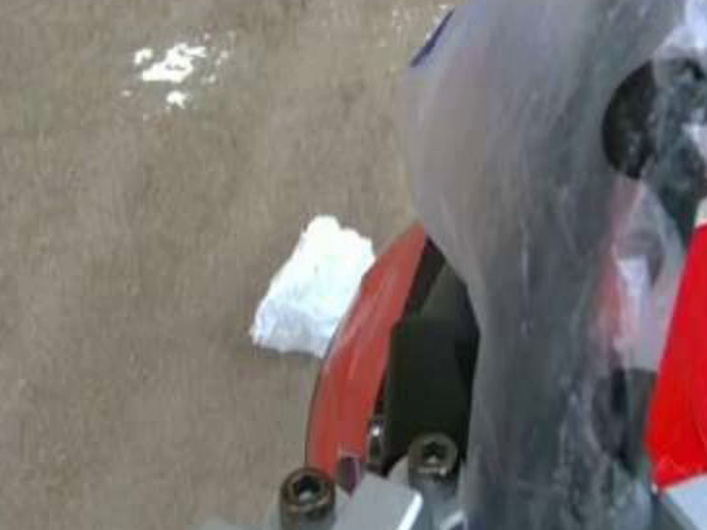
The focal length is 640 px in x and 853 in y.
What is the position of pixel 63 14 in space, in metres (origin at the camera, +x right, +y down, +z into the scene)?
(-0.206, -0.133, 0.484)

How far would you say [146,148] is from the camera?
0.483 meters

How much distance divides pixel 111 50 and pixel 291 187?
0.486ft

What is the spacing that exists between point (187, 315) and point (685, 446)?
369 mm

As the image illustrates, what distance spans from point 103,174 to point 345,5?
0.726 feet

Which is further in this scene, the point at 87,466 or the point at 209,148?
the point at 209,148

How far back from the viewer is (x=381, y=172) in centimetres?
53.4

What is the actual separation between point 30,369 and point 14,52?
16.7 cm

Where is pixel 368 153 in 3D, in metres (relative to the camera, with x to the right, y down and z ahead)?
(0.014, -0.068, 0.532)

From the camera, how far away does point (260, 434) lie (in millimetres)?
472

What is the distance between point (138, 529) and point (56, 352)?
0.340 ft

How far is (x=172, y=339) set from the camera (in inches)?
18.28

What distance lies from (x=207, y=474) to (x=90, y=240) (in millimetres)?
146

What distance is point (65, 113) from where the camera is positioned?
473 millimetres

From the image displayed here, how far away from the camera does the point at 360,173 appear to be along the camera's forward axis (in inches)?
20.78

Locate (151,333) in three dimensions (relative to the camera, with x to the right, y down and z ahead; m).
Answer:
(-0.140, 0.037, 0.461)

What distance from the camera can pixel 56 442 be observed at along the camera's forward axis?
0.433 meters

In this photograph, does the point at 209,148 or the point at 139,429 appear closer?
the point at 139,429

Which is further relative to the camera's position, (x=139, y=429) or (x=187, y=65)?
(x=187, y=65)

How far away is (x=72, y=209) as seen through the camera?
462mm

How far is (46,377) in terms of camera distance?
0.438m
